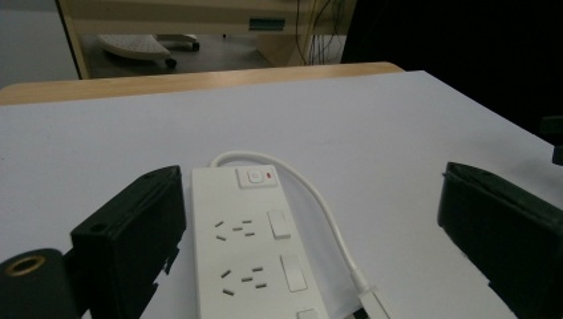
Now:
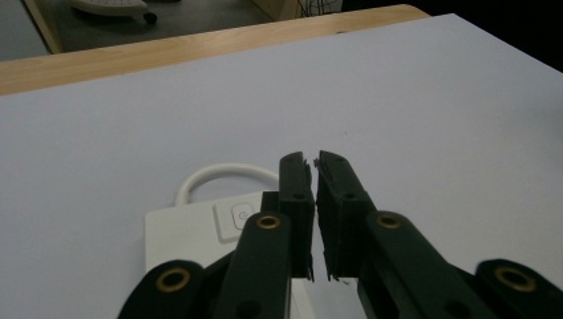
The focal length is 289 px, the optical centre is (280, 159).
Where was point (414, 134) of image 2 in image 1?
[381, 148]
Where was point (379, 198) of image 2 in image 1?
[349, 183]
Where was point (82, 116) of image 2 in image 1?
[143, 116]
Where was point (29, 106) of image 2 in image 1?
[107, 107]
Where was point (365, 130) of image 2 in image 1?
[344, 142]
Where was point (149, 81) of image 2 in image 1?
[188, 98]
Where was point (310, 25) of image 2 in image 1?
[308, 71]
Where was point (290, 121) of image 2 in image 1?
[289, 131]
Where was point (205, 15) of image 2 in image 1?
[219, 63]
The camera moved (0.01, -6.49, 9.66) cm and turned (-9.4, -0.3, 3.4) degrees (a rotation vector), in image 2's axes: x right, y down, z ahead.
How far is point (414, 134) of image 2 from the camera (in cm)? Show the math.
Match in image 1: (381, 148)
Lens distortion: small
Corrected for the turn = (381, 148) rotated by (9.4, 0.3, -3.4) degrees = (383, 94)
Parallax in y = 94 - 134 = -40 px
Pixels from centre = 94 - 159 = -65 px
Depth = (focal length * move down - pixels from centre * move ahead) / parallax = (289 * (-6.49) - (-65) * 9.66) / (-40) = (-1875.61 - (-627.9)) / (-40) = -1247.71 / (-40) = 31.2 cm
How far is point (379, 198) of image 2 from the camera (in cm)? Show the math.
Match in image 1: (349, 183)
Lens distortion: small
Corrected for the turn = (349, 183) rotated by (9.4, 0.3, -3.4) degrees = (351, 131)
Parallax in y = 131 - 198 = -67 px
Pixels from centre = 131 - 159 = -28 px
Depth = (focal length * move down - pixels from centre * move ahead) / parallax = (289 * (-6.49) - (-28) * 9.66) / (-67) = (-1875.61 - (-270.48)) / (-67) = -1605.13 / (-67) = 24.0 cm
